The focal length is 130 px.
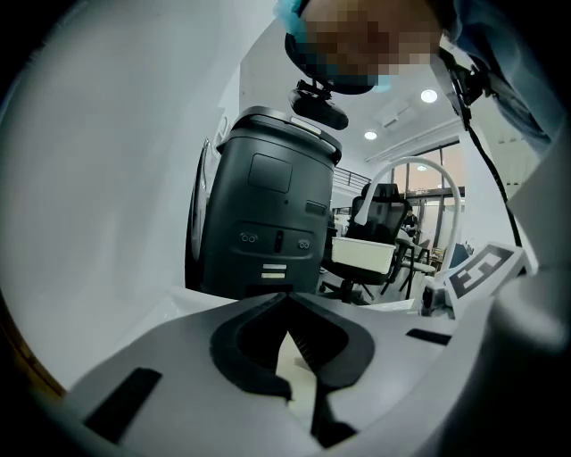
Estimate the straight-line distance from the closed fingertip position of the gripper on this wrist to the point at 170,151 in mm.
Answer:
196

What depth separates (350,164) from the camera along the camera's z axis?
473.1 centimetres

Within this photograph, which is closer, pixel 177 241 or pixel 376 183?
pixel 177 241

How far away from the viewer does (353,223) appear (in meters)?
1.05

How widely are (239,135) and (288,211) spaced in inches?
12.99

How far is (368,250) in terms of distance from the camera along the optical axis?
1.938 feet

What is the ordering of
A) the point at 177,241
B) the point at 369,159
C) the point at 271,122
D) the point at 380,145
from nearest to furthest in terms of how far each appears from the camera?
the point at 177,241 → the point at 271,122 → the point at 380,145 → the point at 369,159

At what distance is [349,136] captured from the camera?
13.423 ft

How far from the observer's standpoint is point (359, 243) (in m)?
0.63

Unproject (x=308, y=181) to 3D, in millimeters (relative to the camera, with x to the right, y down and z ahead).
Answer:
(91, -181, 500)

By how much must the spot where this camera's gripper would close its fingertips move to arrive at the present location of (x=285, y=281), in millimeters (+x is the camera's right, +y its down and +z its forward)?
(-3, 161, 409)

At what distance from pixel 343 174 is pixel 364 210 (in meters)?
5.38

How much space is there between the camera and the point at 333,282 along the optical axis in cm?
112.1

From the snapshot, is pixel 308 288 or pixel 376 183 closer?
pixel 376 183

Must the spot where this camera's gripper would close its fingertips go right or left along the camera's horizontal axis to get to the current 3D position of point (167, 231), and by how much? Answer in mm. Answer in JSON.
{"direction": "left", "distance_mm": 161}

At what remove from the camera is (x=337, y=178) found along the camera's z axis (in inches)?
188.71

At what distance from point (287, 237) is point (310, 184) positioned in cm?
22.5

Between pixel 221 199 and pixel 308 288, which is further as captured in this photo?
pixel 308 288

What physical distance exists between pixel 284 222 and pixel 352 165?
563.5 cm

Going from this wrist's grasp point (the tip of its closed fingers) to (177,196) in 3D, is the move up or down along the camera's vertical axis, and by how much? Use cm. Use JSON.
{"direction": "up", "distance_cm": 9.6}

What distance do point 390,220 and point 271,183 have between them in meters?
0.92

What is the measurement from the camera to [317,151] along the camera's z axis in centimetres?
49.3

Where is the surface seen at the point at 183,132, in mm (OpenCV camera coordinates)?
(-123, -117, 120)

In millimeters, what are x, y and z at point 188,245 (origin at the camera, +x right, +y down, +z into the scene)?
(-489, 90, 600)

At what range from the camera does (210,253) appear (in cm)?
43.1

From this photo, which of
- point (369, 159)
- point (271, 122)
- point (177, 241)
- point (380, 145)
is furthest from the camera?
point (369, 159)

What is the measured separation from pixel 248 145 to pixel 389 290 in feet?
6.24
